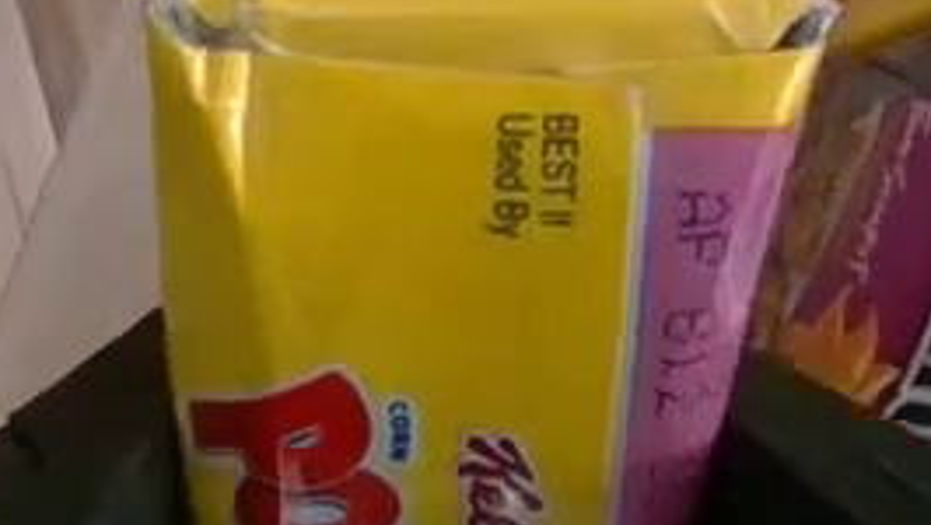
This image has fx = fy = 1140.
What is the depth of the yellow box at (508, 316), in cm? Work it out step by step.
Physical size: about 3.7 cm
Endpoints: (161, 232), (729, 370)
Apparent size = sqrt((729 - 161)^2 + (370 - 232)^2) = 585 px
Distance from the camera = focal length * physical size / apparent size = 1140 * 3.7 / 585 = 7.2 cm
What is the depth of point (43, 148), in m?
0.364
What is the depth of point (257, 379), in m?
0.070
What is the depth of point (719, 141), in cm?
6.7
